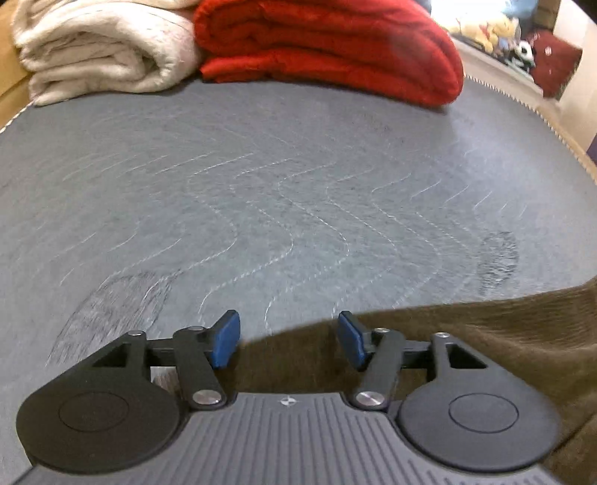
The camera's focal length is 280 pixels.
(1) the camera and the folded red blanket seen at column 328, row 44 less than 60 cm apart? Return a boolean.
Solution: True
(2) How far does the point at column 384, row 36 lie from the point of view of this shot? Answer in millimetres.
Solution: The point at column 384, row 36 sits about 356 mm away.
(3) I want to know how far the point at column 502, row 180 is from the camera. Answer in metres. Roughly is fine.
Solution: Close to 0.39 m.
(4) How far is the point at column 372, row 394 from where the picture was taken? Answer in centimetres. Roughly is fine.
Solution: Maybe 6 cm.
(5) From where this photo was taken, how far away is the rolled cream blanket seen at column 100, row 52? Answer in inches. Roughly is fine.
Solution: The camera is 14 in from the rolled cream blanket seen at column 100, row 52.
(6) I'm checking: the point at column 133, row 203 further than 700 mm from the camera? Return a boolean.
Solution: False
